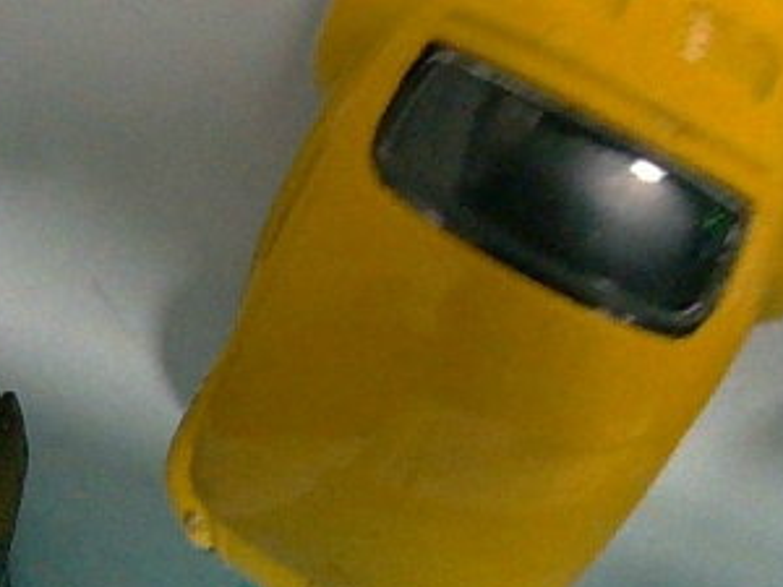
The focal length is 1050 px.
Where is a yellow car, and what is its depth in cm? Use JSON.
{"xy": [544, 272], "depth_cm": 7.3}
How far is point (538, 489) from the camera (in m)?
0.08
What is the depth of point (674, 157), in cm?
7.1
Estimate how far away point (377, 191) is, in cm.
7.6
